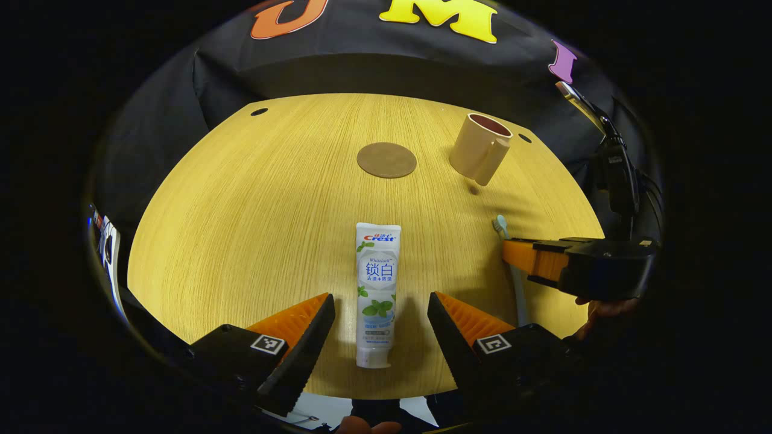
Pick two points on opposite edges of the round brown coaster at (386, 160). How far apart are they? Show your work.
Real size ≈ 9.4 cm
Edge pixels: (356, 160), (417, 160)
Size in the image = 417 - 356 = 61 px
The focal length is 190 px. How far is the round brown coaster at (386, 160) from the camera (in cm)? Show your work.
Depth = focal length × real size / size in the image = 190 × 9.4 / 61 = 29.3 cm
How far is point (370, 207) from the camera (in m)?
0.230
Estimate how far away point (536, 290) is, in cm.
19.3
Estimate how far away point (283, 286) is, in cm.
16.0
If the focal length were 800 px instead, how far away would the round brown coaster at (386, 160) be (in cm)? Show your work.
Depth = focal length × real size / size in the image = 800 × 9.4 / 61 = 123.3 cm
